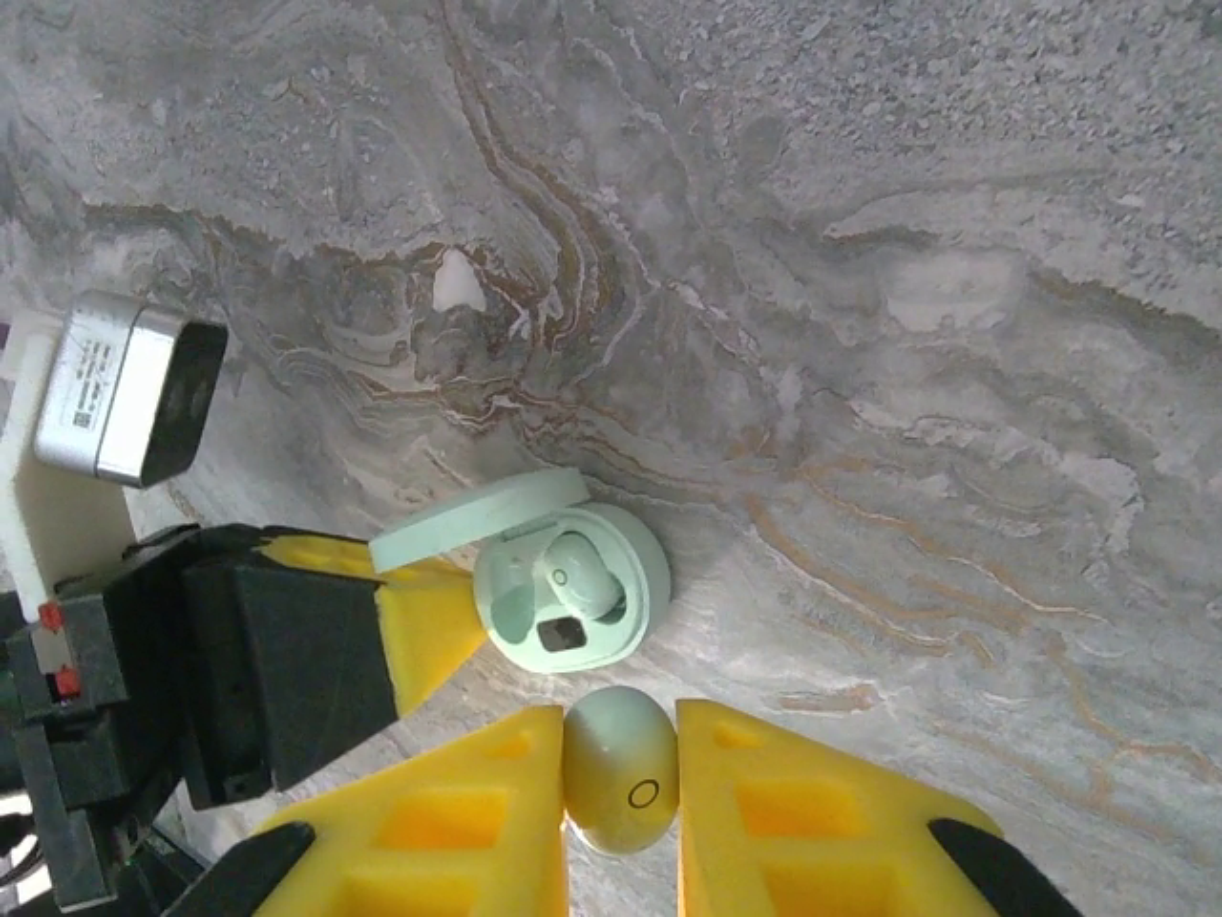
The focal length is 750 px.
Could you work out how the charging case at (520, 514) must move to reach the earbud at (583, 583), in terms of the camera's left/right, up/down and forward/back?
0.01 meters to the right, then 0.02 meters down, then 0.02 meters forward
Would the earbud at (583, 583) turn out narrow enough for fingers spreading to 0.028 meters?
A) No B) Yes
B
